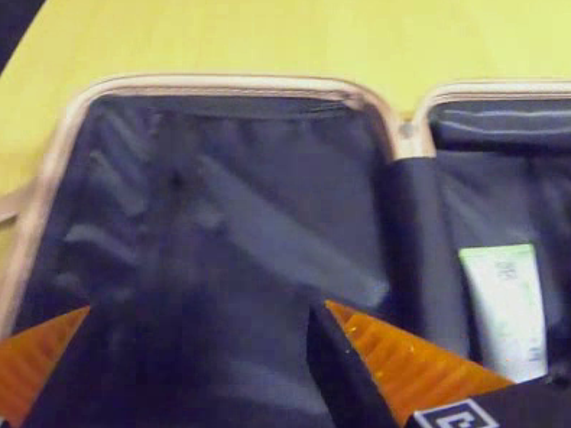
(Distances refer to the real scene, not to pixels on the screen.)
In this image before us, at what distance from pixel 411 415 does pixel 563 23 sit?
58.8 cm

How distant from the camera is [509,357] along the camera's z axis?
285 mm

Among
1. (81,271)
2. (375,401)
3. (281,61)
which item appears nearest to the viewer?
(375,401)

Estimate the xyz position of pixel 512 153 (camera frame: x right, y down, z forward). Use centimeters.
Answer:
(19.3, -4.5, 36.3)

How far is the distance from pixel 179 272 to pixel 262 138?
120mm

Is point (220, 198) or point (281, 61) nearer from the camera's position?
point (220, 198)

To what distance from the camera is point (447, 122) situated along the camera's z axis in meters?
0.340

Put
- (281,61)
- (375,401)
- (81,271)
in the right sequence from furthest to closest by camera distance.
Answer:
(281,61) > (81,271) > (375,401)

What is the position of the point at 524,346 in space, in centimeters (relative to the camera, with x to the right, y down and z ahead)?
(16.8, 11.6, 28.8)

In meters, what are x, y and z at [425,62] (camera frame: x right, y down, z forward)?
(0.147, -0.165, 0.440)

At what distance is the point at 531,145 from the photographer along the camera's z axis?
35.4 cm

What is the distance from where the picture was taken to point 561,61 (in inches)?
17.49

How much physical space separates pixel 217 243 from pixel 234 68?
225mm

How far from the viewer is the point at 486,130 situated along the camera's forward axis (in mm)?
347

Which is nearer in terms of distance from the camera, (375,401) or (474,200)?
(375,401)

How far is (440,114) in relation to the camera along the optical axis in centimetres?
33.5

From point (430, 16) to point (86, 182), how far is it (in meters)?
0.416

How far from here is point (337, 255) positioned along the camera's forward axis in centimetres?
29.4

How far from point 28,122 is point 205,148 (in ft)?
0.672

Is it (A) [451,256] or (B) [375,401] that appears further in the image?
(A) [451,256]

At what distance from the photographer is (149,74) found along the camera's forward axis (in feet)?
1.039

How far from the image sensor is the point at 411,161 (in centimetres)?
29.7

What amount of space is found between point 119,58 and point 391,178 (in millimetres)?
312
